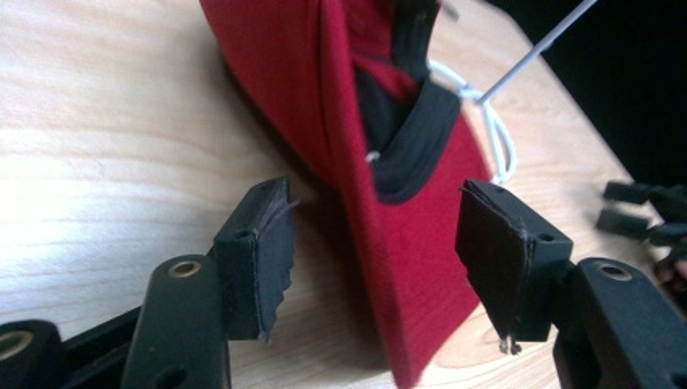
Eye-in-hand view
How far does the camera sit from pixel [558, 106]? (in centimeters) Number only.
52.9

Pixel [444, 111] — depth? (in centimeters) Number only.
22.9

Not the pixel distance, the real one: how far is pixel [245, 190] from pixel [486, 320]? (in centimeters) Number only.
15.6

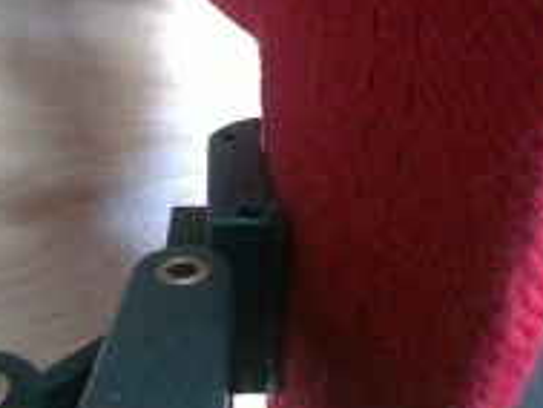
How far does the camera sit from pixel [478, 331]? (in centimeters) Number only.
5.6

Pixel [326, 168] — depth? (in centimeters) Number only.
7.2

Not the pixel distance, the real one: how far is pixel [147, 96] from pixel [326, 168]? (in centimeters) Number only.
18.6

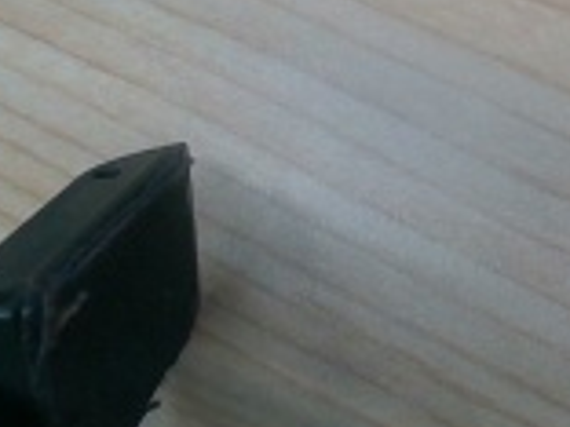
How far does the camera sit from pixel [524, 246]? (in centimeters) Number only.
11.4

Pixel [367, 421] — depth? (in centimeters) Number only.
10.8

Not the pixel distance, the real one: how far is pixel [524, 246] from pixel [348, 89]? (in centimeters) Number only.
3.9

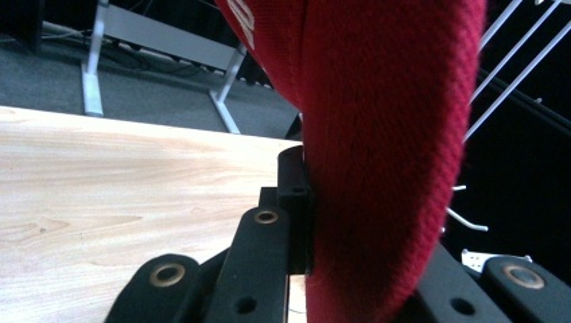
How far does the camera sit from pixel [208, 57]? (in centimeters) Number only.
167.7

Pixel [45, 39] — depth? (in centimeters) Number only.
151.5

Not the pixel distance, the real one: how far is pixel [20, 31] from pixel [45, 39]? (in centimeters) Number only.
22.6

